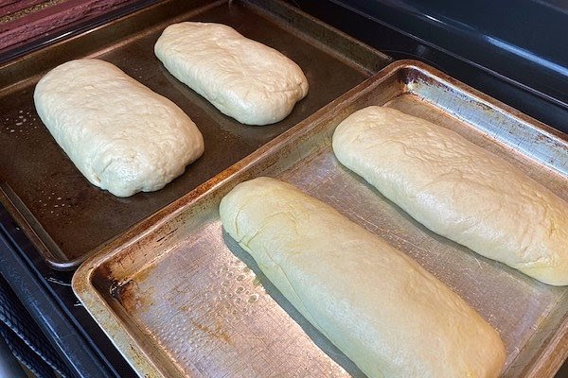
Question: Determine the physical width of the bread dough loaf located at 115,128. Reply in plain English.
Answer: Somewhere near 133 millimeters.

